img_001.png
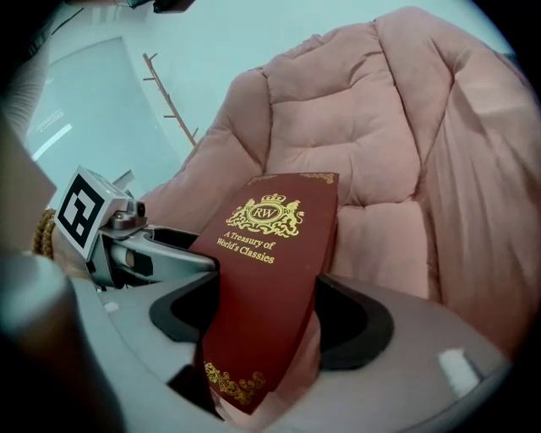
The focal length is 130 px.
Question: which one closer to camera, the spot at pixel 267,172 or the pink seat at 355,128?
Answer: the pink seat at 355,128

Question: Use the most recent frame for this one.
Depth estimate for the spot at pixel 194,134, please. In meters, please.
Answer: 0.883 meters

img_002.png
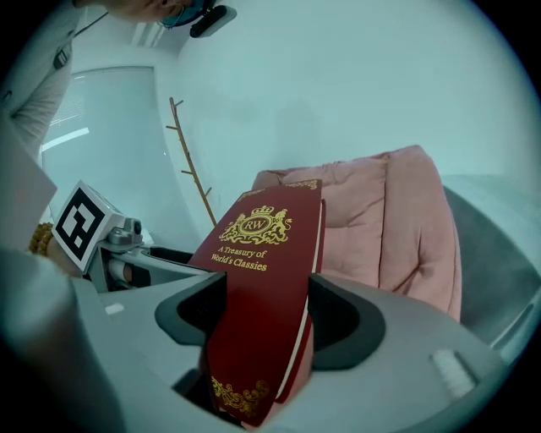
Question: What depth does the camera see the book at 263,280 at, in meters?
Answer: 0.094 meters

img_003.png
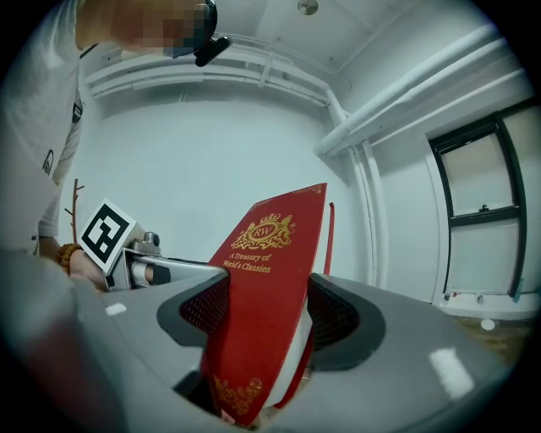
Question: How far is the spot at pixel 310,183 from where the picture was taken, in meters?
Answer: 1.476 meters

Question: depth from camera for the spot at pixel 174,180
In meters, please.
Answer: 0.970 meters

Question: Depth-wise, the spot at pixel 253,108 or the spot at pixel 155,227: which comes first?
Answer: the spot at pixel 155,227

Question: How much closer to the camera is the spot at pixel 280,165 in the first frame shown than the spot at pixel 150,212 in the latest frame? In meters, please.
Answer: 0.546 meters

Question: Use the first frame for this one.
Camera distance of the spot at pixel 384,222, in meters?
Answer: 0.151 meters

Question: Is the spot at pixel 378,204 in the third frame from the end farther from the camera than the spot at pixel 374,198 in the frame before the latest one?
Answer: nope

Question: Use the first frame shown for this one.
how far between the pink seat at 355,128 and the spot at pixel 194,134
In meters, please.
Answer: 1.167 meters

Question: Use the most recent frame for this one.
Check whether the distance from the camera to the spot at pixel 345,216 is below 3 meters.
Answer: yep

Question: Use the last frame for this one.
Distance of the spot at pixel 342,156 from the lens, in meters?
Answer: 1.734 meters

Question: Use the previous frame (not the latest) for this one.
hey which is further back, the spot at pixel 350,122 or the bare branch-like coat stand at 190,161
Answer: the bare branch-like coat stand at 190,161

